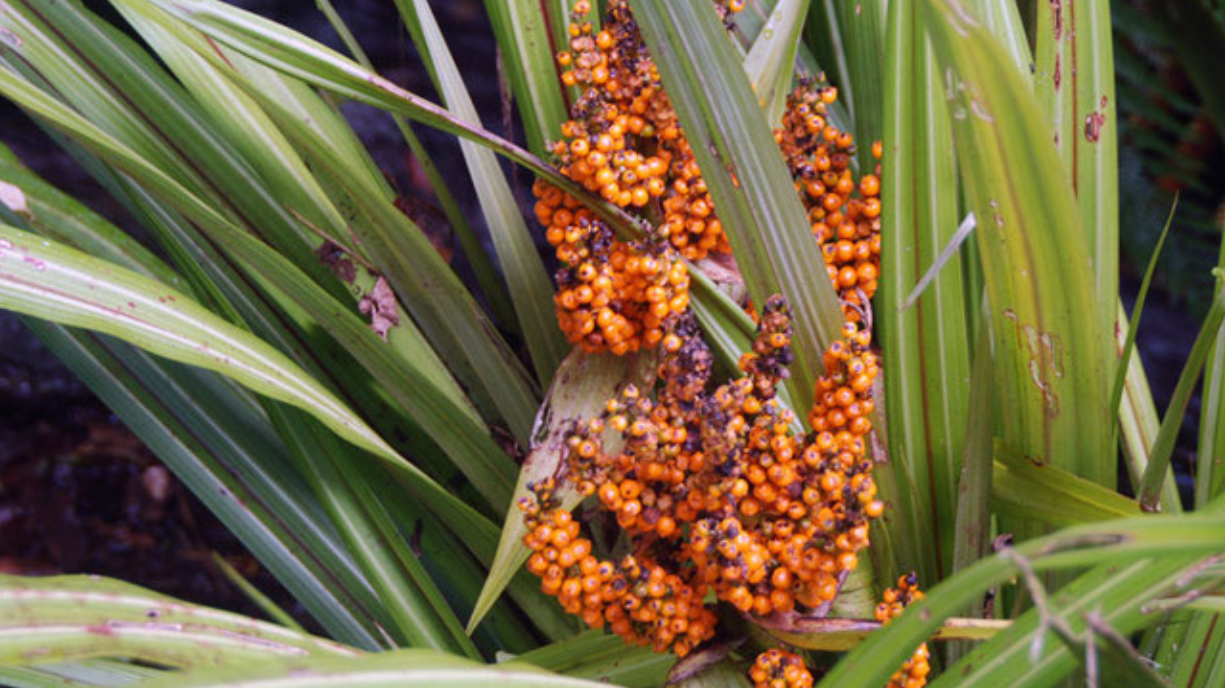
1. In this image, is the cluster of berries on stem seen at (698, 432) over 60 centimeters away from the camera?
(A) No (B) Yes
A
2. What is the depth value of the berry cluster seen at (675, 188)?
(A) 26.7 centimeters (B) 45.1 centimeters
B
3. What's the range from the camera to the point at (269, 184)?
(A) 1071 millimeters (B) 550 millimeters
B
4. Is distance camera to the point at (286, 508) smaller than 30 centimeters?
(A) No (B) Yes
A
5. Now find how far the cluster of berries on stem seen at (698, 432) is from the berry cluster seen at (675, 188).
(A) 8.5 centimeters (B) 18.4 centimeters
A
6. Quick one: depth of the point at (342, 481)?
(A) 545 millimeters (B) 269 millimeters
A
